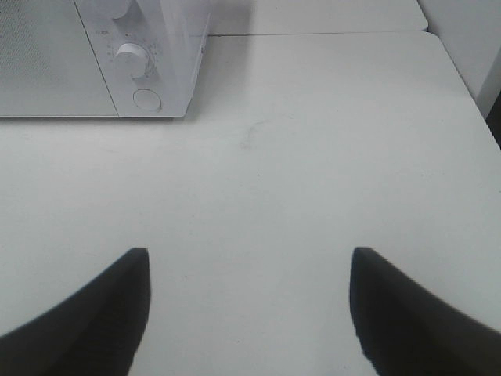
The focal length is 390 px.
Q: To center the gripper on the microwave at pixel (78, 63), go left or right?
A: Left
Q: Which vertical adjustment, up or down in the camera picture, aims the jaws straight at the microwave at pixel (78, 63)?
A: Up
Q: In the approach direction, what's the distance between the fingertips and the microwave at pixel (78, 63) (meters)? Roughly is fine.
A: Approximately 0.40 m
